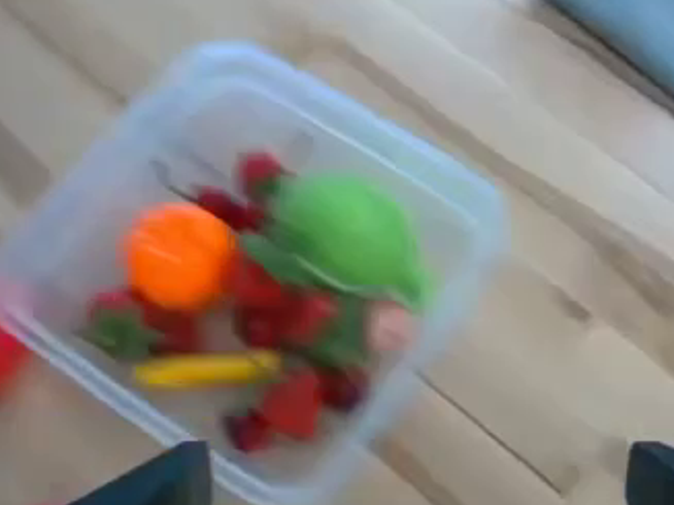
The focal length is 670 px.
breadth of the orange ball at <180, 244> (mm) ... 49
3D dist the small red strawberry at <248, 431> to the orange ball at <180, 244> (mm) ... 92
